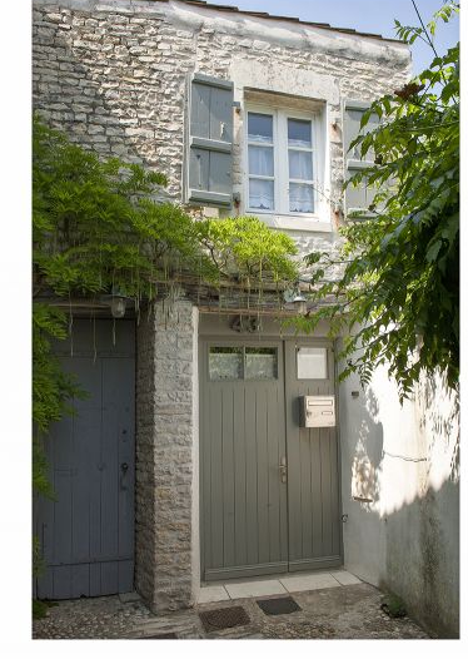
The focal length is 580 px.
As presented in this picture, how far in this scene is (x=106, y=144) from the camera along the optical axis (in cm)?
409

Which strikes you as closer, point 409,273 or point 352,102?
point 409,273

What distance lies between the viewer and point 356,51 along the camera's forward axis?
4739 mm

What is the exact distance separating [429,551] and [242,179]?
2.91 metres

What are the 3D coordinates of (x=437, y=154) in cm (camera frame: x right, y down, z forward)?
(86, -74, 241)

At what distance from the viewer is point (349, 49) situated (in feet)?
15.5

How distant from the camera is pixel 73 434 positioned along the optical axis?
4321 millimetres

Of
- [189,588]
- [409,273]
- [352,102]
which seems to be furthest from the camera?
[352,102]

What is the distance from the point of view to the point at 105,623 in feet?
12.5

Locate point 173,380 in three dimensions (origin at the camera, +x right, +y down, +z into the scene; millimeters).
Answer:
(-425, 355, 4054)

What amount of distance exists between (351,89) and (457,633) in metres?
3.99

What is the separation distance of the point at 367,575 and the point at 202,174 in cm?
328

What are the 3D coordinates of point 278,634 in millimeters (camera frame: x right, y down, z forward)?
(276, 1887, 3601)

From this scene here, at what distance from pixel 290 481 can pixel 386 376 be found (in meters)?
1.21

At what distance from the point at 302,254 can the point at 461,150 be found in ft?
7.65

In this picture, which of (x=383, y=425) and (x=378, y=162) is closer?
(x=378, y=162)

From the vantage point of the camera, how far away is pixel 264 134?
4619 millimetres

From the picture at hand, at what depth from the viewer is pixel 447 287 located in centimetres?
242

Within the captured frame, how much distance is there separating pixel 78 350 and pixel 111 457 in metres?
0.85

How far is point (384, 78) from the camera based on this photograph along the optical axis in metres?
4.81

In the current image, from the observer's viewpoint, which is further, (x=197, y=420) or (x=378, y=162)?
(x=197, y=420)

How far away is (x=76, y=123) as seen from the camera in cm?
403

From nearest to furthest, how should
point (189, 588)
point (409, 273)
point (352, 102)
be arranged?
1. point (409, 273)
2. point (189, 588)
3. point (352, 102)
